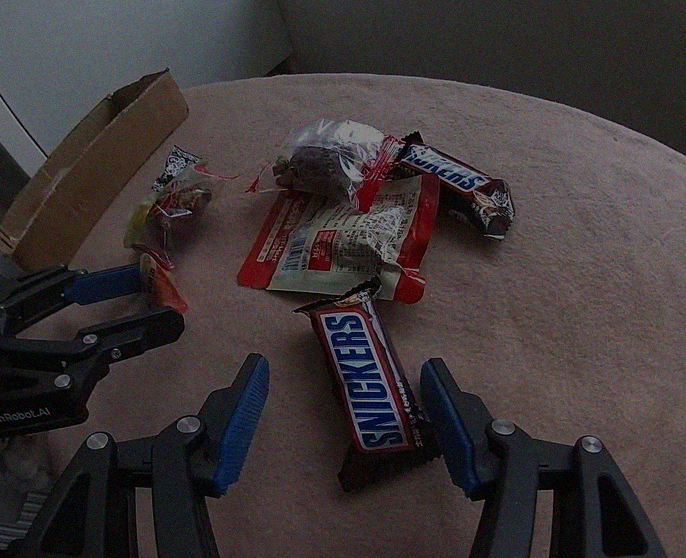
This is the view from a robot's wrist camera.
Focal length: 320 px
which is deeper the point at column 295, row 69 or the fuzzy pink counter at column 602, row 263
Of the point at column 295, row 69 and the fuzzy pink counter at column 602, row 263, the camera is farther from the point at column 295, row 69.
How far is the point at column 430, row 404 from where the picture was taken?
The scene depth at the point at column 430, row 404 is 10.0 centimetres.
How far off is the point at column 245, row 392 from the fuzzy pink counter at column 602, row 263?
Going straight from the fuzzy pink counter at column 602, row 263 to the point at column 245, row 392 covers 17.5 centimetres.
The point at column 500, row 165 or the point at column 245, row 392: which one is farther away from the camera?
Looking at the point at column 500, row 165 and the point at column 245, row 392, the one further back is the point at column 500, row 165.
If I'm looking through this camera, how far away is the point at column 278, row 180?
Judging by eye, the point at column 278, row 180 is 18.5 centimetres from the camera.
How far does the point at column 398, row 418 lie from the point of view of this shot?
The distance between the lens and the point at column 398, row 418 is 10.1 centimetres.
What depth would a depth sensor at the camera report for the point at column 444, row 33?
From the viewpoint of this photo, the point at column 444, row 33 is 50.5 centimetres away.
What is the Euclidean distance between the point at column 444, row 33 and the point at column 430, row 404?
From the point at column 444, row 33 to the point at column 430, row 404 it is 70.5 centimetres.
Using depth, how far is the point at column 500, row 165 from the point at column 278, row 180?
As the crow flies, the point at column 500, row 165 to the point at column 278, row 180 is 13.7 centimetres.
